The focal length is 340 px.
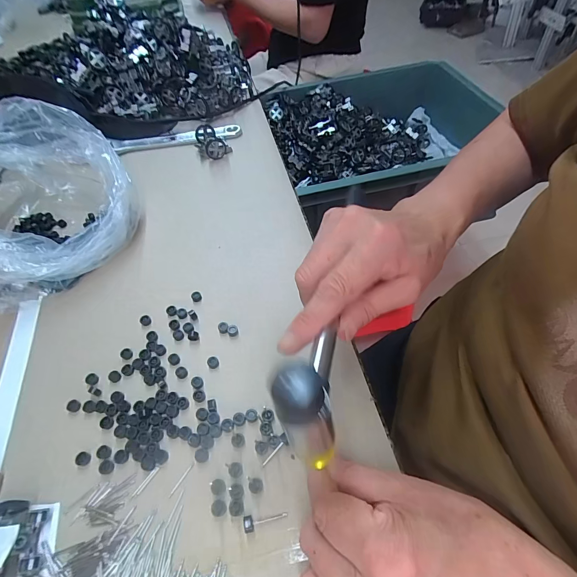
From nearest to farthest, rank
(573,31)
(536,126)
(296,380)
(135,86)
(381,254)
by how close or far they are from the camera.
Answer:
(296,380) < (381,254) < (536,126) < (135,86) < (573,31)

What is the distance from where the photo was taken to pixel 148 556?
0.680 ft

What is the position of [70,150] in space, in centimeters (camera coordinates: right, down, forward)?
(-24.4, -15.4, 37.6)

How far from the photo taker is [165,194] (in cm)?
42.2

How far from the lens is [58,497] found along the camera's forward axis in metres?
0.231

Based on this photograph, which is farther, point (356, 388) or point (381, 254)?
point (356, 388)

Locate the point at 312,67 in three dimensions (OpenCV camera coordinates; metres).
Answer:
(0.060, -0.550, 0.835)

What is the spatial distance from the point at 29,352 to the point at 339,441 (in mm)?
278

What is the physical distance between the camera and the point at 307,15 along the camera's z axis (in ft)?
2.387

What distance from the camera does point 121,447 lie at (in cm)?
24.4

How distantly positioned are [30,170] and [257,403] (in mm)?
382

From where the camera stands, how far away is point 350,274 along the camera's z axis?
19.1 cm

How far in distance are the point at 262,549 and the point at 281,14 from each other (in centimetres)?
93.4

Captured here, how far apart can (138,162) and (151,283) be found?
217 mm

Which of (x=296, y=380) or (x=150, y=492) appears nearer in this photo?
(x=296, y=380)

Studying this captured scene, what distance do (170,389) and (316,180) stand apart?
0.466m

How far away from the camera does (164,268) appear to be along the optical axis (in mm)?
348

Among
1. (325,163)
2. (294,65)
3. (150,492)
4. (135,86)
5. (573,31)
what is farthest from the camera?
(573,31)

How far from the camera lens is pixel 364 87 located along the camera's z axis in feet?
2.360

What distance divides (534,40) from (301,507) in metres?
2.917

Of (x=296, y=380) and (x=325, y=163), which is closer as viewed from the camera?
(x=296, y=380)

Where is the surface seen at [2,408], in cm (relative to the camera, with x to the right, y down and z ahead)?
(-22.8, 9.6, 26.8)

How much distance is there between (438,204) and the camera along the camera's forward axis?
0.256 m
